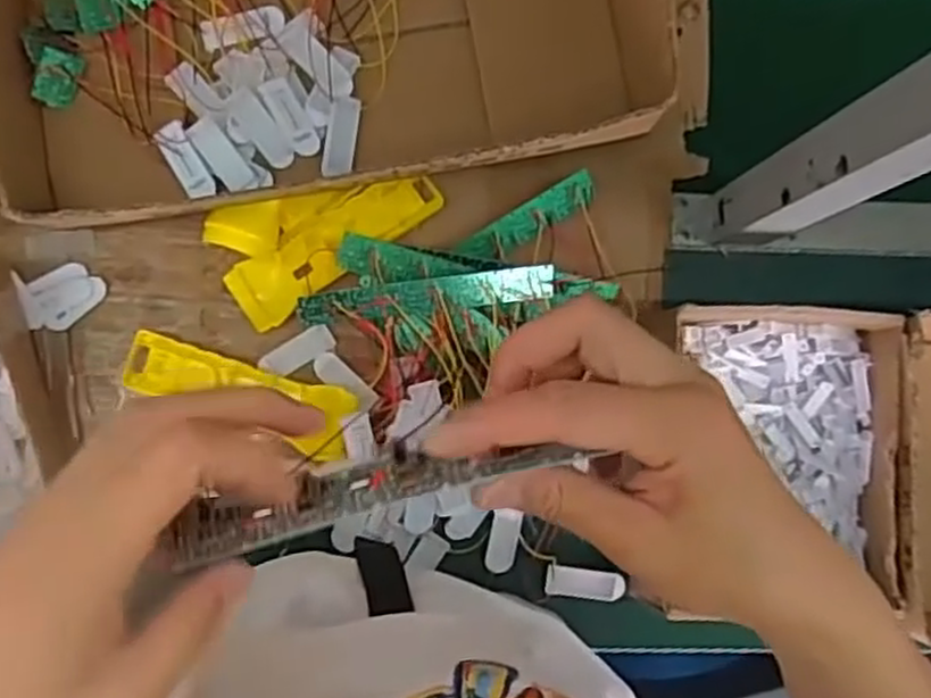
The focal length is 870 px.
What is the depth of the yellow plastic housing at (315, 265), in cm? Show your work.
Edges: (242, 314), (429, 179)
Actual span ≈ 16.8 cm
Apparent span = √((429 − 242)² + (314 − 179)²) = 231 px
Distance = focal length × actual span ÷ apparent span = 870 × 16.8 ÷ 231 = 63.3 cm
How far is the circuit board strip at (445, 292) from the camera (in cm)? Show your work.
Edges: (301, 308), (557, 281)
Actual span ≈ 17.7 cm
Apparent span = √((557 − 301)² + (308 − 281)²) = 257 px
Distance = focal length × actual span ÷ apparent span = 870 × 17.7 ÷ 257 = 59.9 cm
